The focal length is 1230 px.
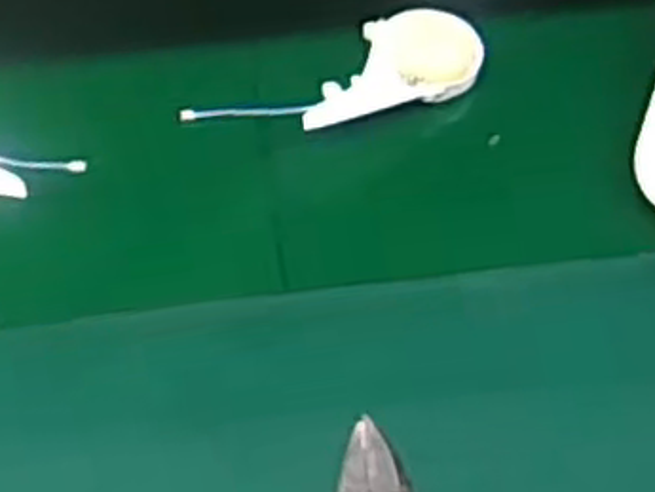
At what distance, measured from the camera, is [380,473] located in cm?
32.0

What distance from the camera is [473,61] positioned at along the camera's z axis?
51.5 centimetres

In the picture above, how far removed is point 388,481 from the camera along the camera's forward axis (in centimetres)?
31.9

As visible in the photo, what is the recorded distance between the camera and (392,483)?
319mm

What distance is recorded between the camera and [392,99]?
1.663ft

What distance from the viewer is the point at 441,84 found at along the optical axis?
51.3cm

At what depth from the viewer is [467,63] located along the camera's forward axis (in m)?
0.514

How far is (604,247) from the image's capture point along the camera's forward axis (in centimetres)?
50.7

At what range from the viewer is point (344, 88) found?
0.503m
